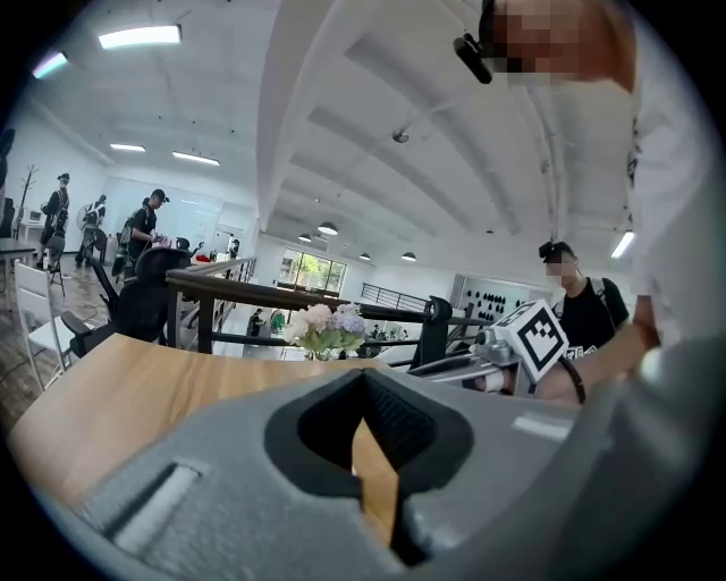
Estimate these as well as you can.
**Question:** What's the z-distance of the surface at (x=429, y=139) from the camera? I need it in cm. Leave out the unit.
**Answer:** 234.3

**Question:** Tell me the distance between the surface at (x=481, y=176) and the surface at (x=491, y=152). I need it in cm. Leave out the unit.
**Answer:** 57.3

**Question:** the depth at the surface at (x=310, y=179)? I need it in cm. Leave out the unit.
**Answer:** 433.2

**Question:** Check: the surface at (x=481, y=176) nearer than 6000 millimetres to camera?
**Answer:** yep

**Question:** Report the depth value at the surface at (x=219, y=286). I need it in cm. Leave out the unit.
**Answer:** 55.5

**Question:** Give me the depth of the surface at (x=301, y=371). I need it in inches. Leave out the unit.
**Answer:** 23.8

